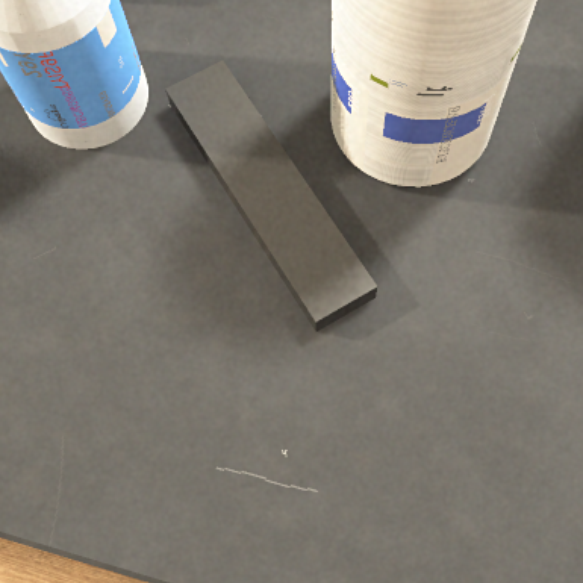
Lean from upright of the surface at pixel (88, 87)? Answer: 0°
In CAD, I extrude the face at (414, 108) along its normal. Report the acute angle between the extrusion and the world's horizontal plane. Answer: 0°
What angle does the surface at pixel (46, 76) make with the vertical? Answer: 0°
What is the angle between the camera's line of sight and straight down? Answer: 22°
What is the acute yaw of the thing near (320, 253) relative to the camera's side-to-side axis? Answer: 59°
